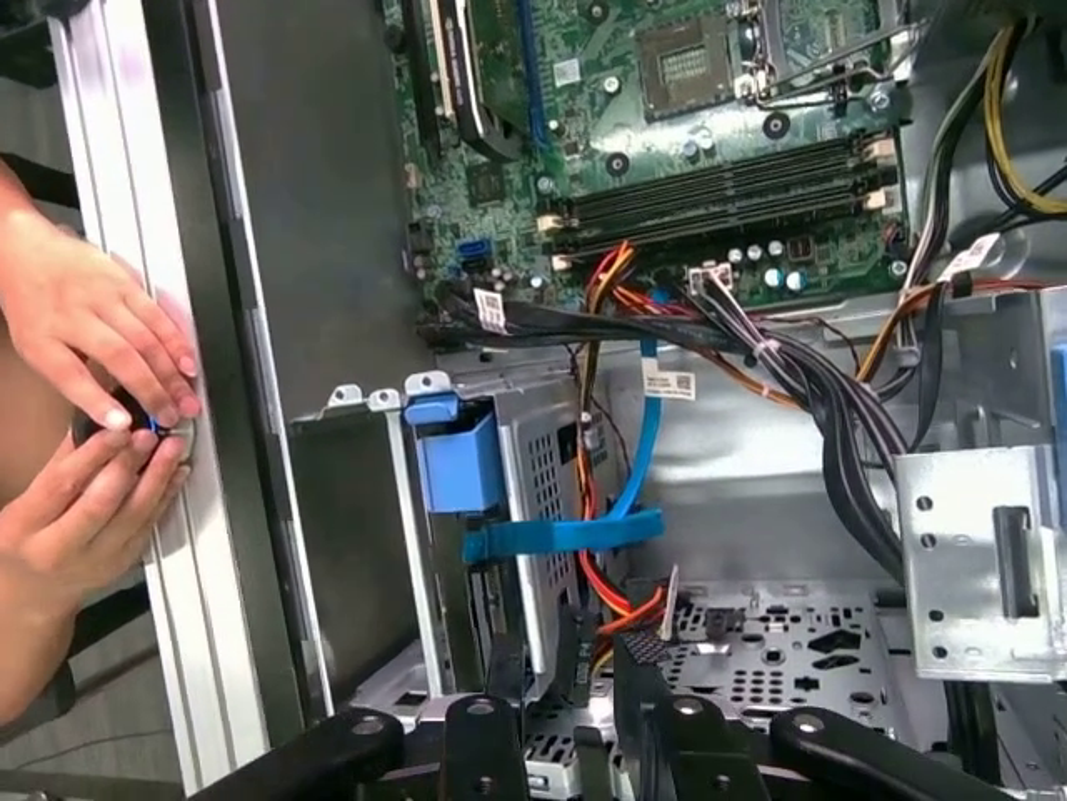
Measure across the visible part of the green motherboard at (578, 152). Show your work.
True span ≈ 24.5 cm
Opposite edges: (406, 154), (896, 151)
Apparent span = √((896 − 406)² + (154 − 151)²) = 490 px
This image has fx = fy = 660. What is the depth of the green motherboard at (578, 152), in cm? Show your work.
Distance = focal length × true span ÷ apparent span = 660 × 24.5 ÷ 490 = 33.0 cm
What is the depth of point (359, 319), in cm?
30.4
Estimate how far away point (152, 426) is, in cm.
45.1
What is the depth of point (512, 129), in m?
0.31
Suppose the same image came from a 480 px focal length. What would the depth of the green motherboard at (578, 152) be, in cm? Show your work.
Distance = focal length × true span ÷ apparent span = 480 × 24.5 ÷ 490 = 24.0 cm
